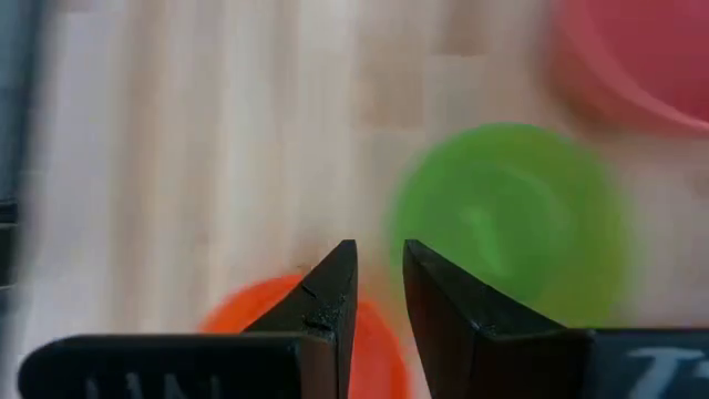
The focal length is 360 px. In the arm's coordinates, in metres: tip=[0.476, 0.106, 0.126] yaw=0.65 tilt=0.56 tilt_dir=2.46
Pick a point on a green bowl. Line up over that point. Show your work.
Green bowl: pixel (504, 223)
Spot straight below the gripper: (396, 262)
Gap right in the image ≈ 0.066 m
Gap up in the image ≈ 0.024 m
Image right, in the arm's axes = (cos(yaw), sin(yaw)) = (cos(0.65), sin(0.65)) = (0.796, 0.605)
Image up, in the arm's axes = (-sin(yaw), cos(yaw)) = (-0.605, 0.796)
Move = gap right × image right + gap up × image up = 0.066 × (0.796, 0.605) + 0.024 × (-0.605, 0.796) = (0.038, 0.059) m
Target = tip + move = (0.476, 0.106) + (0.038, 0.059) = (0.514, 0.165) m
Distance to move = √(0.038² + 0.059²) = 0.070 m
Already lined up (within 0.02 m)? 0.070 ≥ 0.02, so no
